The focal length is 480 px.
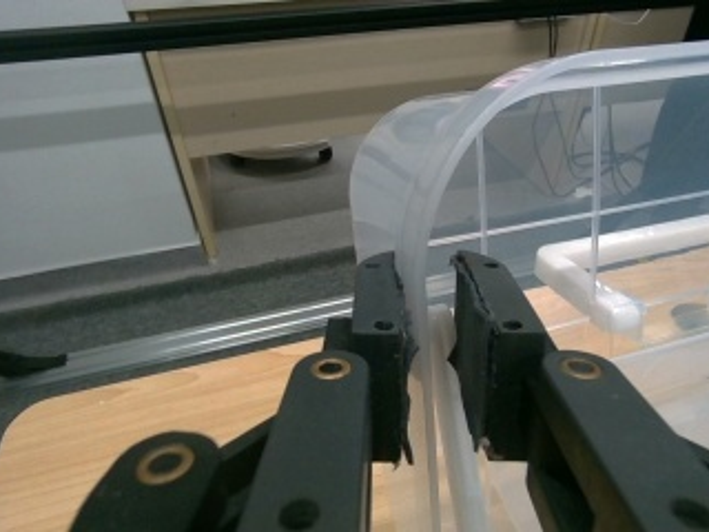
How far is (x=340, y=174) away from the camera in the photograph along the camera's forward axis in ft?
5.84

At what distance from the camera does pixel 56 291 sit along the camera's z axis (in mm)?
1354

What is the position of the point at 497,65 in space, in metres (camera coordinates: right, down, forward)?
(0.396, -0.555, 1.305)

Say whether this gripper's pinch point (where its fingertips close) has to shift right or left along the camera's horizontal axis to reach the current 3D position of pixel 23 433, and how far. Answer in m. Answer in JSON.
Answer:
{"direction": "left", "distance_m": 0.247}

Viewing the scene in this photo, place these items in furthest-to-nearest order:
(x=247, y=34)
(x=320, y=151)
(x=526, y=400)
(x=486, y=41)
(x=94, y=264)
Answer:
(x=320, y=151)
(x=94, y=264)
(x=486, y=41)
(x=247, y=34)
(x=526, y=400)

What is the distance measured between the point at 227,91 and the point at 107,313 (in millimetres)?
651

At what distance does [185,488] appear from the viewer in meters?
0.05

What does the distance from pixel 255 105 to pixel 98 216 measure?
19.29 inches

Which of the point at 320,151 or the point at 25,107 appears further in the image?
the point at 320,151

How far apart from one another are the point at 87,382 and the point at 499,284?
123.9 centimetres

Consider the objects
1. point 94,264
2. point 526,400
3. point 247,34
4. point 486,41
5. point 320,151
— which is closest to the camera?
point 526,400

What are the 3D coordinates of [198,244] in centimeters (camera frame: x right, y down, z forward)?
(-43.7, -6.0, 138.0)

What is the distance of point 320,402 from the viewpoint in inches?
2.54

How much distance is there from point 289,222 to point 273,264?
0.684 ft

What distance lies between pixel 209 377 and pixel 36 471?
120mm

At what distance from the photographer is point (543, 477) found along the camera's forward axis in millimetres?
71

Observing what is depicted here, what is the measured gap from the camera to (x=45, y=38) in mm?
733

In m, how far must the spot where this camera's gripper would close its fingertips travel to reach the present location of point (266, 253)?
1.37

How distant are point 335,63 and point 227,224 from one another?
633mm

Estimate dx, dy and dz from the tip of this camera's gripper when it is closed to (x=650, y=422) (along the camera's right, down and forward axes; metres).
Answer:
(0.022, 0.012, -0.055)

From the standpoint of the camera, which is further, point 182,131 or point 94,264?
point 94,264

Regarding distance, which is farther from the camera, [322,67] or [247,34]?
[322,67]

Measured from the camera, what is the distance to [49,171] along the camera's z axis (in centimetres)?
115.4

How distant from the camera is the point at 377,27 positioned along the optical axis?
845 mm

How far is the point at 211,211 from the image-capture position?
1.62 meters

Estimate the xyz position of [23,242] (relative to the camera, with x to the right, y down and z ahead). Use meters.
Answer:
(-0.829, -0.059, 1.244)

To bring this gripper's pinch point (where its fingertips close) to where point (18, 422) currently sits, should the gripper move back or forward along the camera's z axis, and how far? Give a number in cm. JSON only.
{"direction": "forward", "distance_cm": 24.1}
